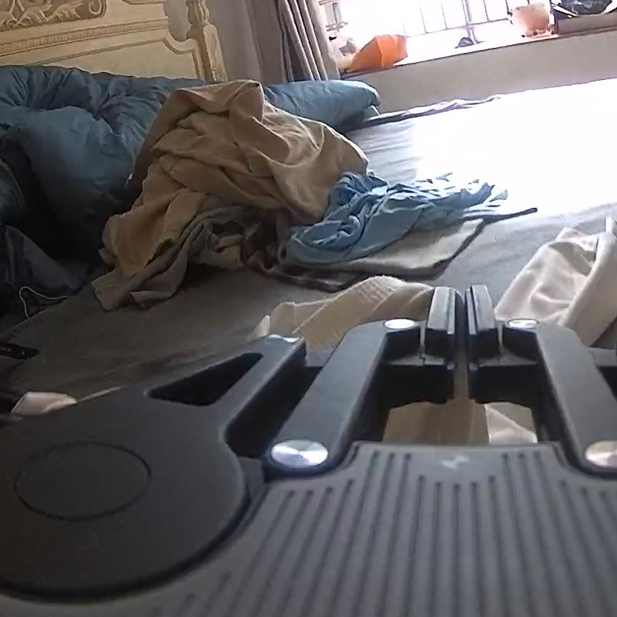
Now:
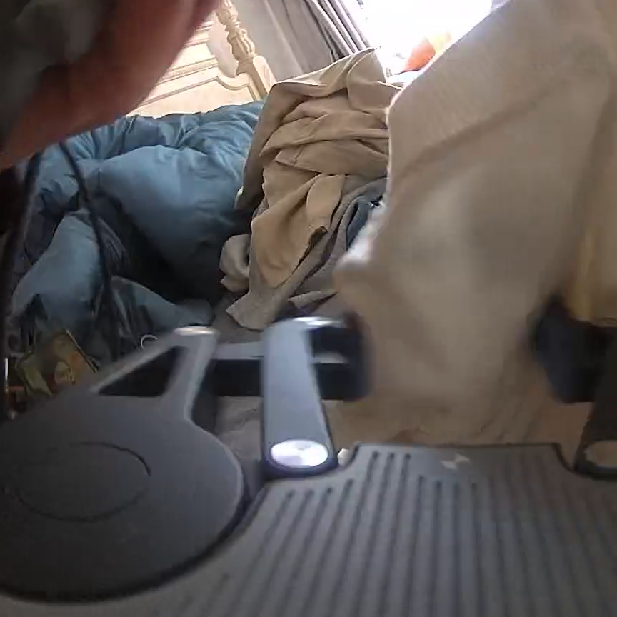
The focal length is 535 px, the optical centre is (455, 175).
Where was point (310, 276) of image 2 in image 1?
[153, 277]
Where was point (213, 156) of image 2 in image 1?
[119, 135]
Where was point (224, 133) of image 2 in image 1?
[138, 112]
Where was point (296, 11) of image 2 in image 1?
out of view
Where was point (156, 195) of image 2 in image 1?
[60, 161]
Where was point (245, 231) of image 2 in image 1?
[129, 211]
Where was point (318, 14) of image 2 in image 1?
out of view
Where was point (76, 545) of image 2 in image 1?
on the gripper
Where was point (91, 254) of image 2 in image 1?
out of view
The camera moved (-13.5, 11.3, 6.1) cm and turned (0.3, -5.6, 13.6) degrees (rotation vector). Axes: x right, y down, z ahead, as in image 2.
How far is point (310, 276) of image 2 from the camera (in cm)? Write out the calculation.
Match in image 1: (153, 277)
Lens distortion: too large to triangulate
Depth by eye ≈ 65.5 cm
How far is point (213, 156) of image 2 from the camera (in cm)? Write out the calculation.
Match in image 1: (119, 135)
Lens distortion: too large to triangulate
Depth by eye ≈ 96.1 cm
